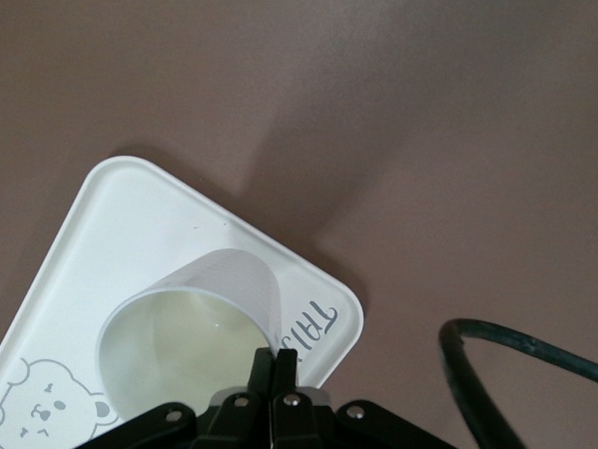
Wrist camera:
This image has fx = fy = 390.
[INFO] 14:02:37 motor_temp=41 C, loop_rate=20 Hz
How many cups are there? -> There is one cup.
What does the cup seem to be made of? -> The cup seems to be made of plastic.
Check which of the spot at (267, 358) and the spot at (370, 94) is farther from the camera. -> the spot at (370, 94)
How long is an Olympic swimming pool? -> 50 metres
Next, the distance between the spot at (99, 227) and the spot at (62, 206). -> approx. 0.031 m
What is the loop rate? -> The loop rate is 20 Hz.
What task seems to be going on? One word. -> Grasping
Is the spot at (99, 227) less than 0.5 m out from the lens? (yes/no) -> yes
